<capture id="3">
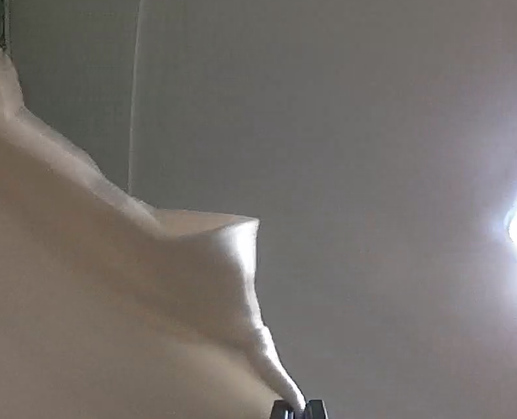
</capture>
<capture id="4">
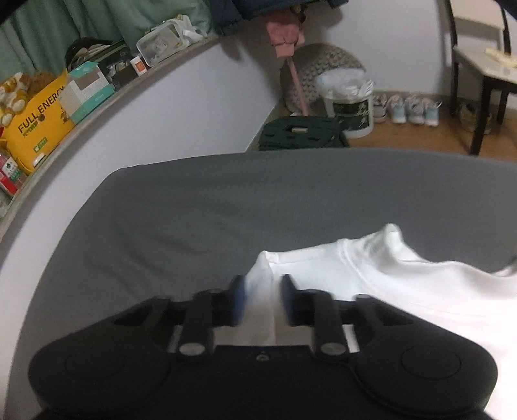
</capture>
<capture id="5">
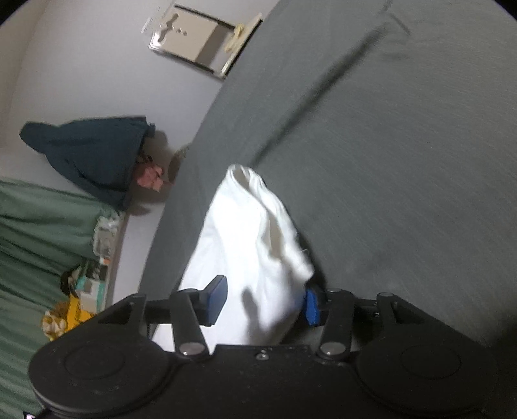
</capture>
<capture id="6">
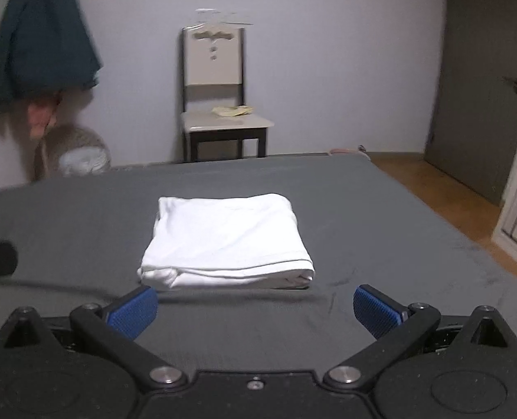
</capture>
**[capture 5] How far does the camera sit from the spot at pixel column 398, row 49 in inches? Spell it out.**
four inches

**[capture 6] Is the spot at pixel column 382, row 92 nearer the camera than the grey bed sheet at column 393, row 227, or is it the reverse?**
the grey bed sheet at column 393, row 227

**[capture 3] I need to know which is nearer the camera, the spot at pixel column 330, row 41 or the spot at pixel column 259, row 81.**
the spot at pixel column 330, row 41

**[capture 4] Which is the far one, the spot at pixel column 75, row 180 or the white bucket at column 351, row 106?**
the white bucket at column 351, row 106

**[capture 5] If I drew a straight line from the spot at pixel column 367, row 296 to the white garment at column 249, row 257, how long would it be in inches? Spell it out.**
three inches

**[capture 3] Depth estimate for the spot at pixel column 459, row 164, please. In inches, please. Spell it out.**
thirty-one inches

